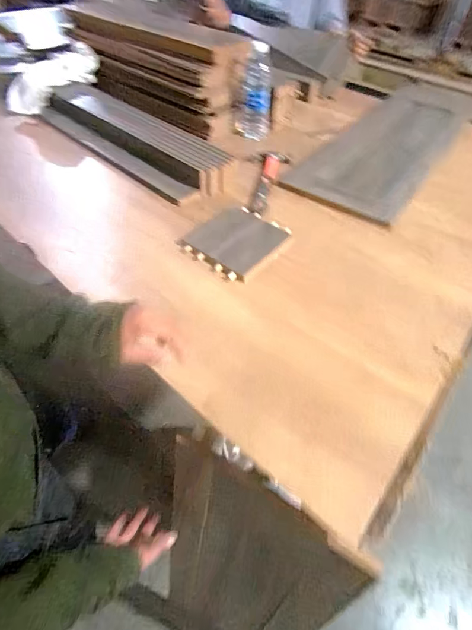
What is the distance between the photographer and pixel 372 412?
1.445 feet

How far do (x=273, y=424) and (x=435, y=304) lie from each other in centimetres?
33.9

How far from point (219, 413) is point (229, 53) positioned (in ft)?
2.931

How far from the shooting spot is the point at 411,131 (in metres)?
0.961

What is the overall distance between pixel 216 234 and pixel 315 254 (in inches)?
7.66

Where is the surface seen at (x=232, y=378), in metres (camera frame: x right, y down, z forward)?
(-0.003, 0.078, 0.480)

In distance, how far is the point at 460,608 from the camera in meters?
1.066

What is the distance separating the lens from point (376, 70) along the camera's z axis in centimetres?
211.3

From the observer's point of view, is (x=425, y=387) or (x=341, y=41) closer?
(x=425, y=387)

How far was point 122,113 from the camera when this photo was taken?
2.993 feet

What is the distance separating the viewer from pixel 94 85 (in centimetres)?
103.5

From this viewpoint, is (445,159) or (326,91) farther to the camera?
(326,91)

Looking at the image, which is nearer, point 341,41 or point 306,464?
point 306,464

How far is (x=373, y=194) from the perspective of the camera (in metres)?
0.758

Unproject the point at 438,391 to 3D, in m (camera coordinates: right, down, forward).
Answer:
(0.263, 0.092, 0.456)

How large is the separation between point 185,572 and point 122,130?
4.048 feet

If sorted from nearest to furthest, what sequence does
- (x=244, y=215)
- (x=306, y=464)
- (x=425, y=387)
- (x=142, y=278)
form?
1. (x=306, y=464)
2. (x=425, y=387)
3. (x=142, y=278)
4. (x=244, y=215)

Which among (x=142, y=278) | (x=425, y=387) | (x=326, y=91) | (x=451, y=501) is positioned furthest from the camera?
(x=451, y=501)

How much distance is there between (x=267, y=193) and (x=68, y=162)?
512mm

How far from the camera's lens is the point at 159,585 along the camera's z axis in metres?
1.077

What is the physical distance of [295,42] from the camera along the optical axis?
1273 millimetres

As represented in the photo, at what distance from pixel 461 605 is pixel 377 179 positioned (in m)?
1.220

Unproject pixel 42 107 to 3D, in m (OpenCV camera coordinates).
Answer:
(-0.554, -0.610, 0.977)
